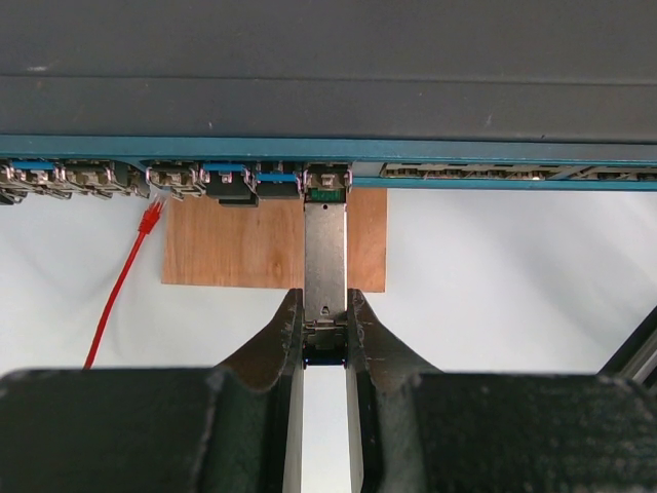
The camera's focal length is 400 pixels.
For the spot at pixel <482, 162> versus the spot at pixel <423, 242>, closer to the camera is the spot at pixel <482, 162>.
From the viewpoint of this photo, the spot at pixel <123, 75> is 10.4 cm away.
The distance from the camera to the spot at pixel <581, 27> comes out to 10.7 cm.
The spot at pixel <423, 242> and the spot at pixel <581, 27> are 31.6 cm apart.
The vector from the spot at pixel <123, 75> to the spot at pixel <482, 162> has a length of 9.8 cm.
